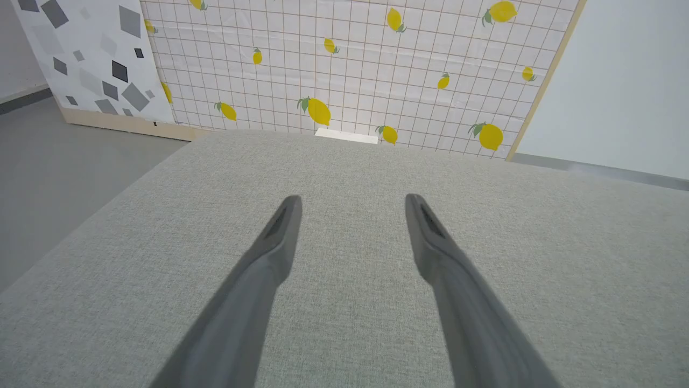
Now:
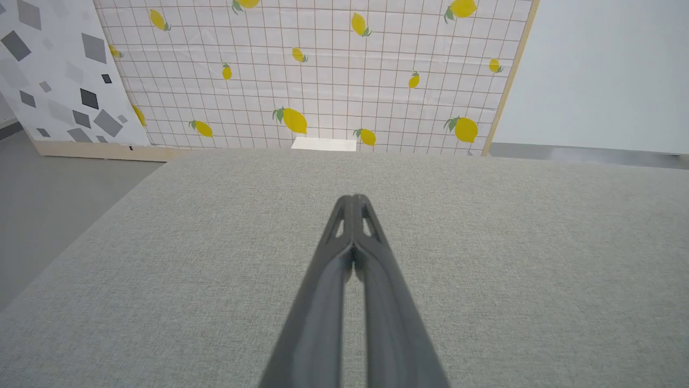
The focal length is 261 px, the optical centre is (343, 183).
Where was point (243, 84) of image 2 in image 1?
[271, 70]
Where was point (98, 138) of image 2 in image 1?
[124, 111]
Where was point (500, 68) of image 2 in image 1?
[533, 77]
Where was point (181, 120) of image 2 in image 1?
[207, 101]
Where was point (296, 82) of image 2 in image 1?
[325, 73]
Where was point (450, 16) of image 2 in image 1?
[488, 19]
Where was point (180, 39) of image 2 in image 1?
[214, 19]
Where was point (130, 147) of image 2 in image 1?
[154, 123]
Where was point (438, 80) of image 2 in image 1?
[468, 83]
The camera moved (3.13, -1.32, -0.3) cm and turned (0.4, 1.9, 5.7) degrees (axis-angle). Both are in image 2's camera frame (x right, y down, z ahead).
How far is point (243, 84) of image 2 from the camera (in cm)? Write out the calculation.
In image 1: (271, 70)
Lens distortion: small
With the camera's turn undone = (271, 70) rotated by (-0.4, -1.9, -5.7) degrees = (251, 79)
Disparity in x = 251 - 243 = 8 px, too small to triangulate
Depth by eye: about 85.2 cm
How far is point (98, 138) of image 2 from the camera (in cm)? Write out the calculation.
In image 1: (124, 111)
Lens distortion: too large to triangulate
Depth by eye: about 100.6 cm
